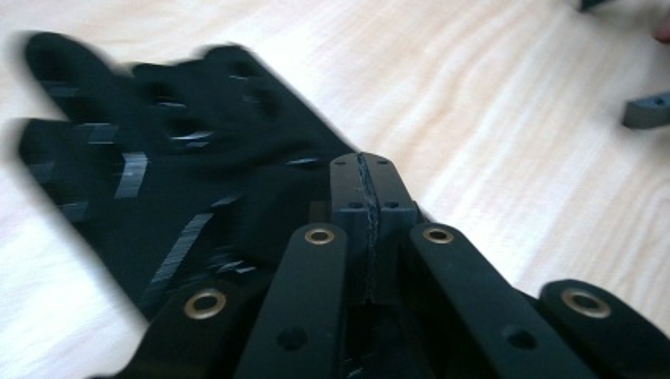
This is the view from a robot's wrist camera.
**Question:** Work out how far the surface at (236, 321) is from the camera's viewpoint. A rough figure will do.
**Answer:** roughly 56 mm

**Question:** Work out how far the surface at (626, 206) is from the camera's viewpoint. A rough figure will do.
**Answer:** roughly 164 mm

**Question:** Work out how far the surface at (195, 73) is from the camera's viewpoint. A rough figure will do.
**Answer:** roughly 142 mm

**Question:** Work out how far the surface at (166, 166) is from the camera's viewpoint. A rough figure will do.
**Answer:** roughly 112 mm

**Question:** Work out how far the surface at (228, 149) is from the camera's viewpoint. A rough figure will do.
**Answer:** roughly 123 mm

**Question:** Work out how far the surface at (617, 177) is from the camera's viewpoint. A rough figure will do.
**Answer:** roughly 171 mm

